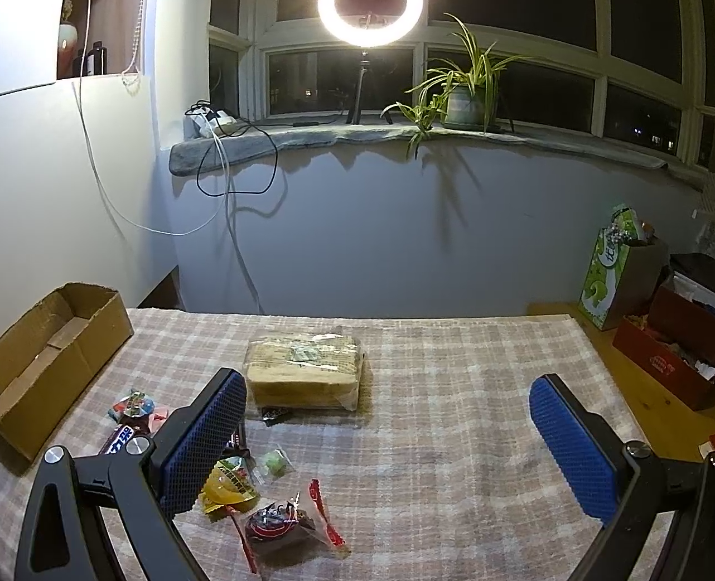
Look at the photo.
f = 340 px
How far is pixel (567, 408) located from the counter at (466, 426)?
224 millimeters.

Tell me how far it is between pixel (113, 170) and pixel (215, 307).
487 millimeters.

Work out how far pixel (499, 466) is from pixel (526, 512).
49 millimeters.

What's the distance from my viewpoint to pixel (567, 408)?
78 millimeters.

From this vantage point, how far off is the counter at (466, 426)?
280 millimeters.

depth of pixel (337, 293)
871 millimeters.

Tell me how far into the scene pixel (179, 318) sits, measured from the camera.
435 millimeters.

